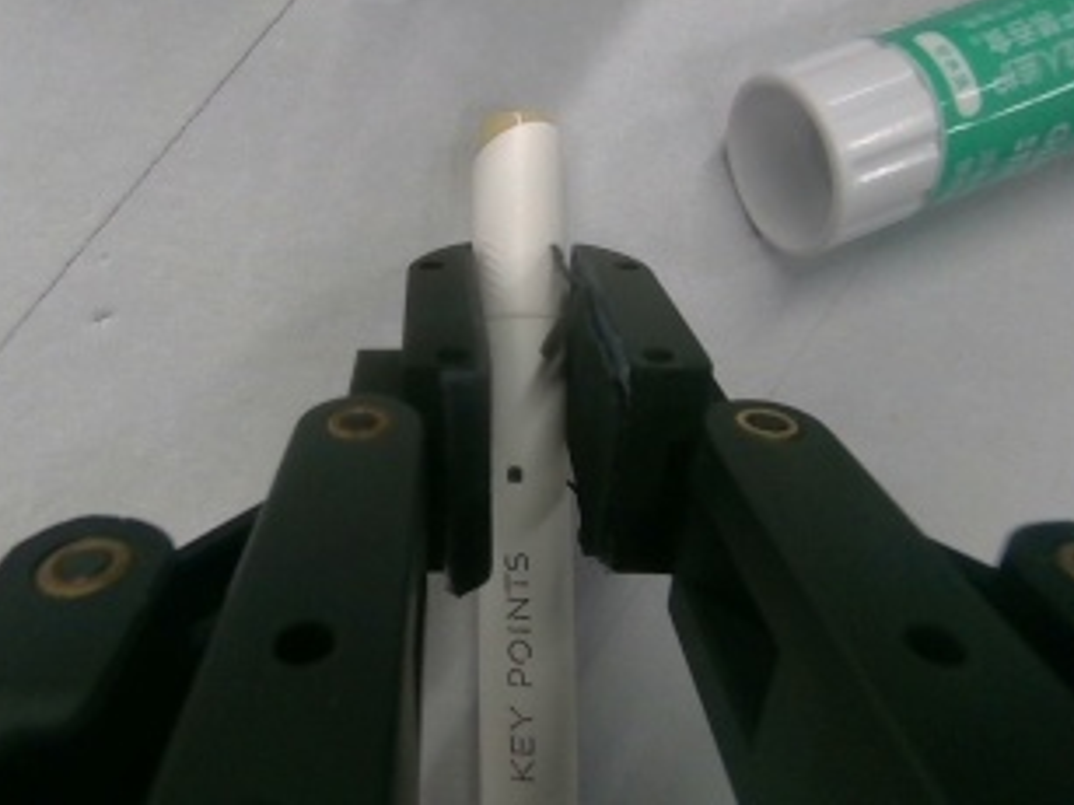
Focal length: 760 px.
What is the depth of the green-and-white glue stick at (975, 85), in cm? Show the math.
Physical size: about 2.2 cm
Endpoints: (949, 11), (1008, 176)
Apparent size = sqrt((1008 - 949)^2 + (176 - 11)^2) = 175 px
Distance = focal length * physical size / apparent size = 760 * 2.2 / 175 = 9.6 cm
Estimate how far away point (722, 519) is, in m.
0.07
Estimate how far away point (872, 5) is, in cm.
11.8
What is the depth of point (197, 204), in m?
0.11
